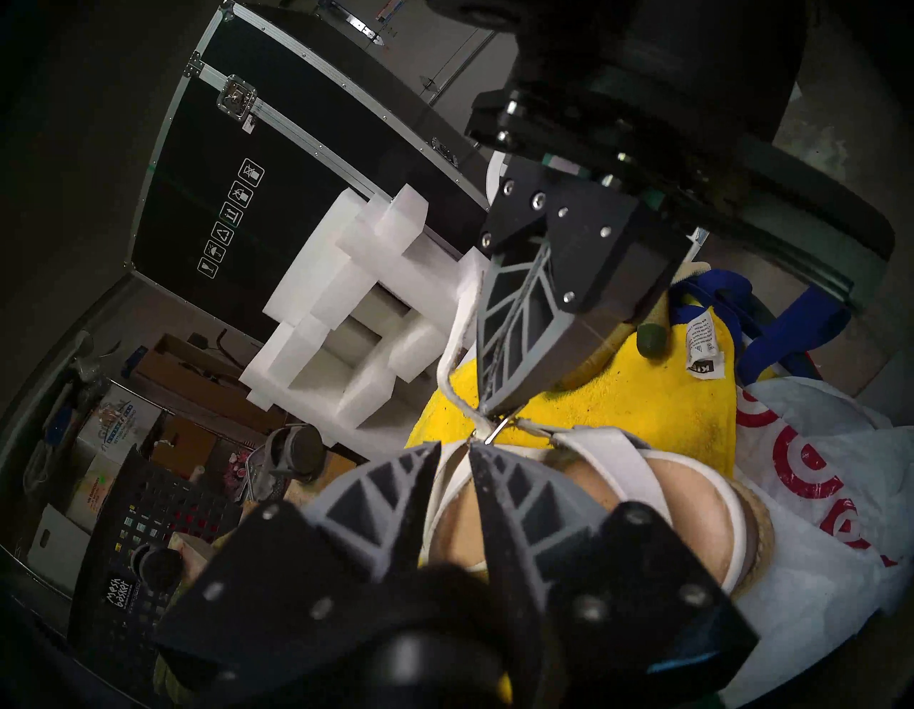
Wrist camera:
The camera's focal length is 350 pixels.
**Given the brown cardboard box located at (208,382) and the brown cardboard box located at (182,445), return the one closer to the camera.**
the brown cardboard box located at (182,445)

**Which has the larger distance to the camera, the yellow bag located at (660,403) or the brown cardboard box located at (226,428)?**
the brown cardboard box

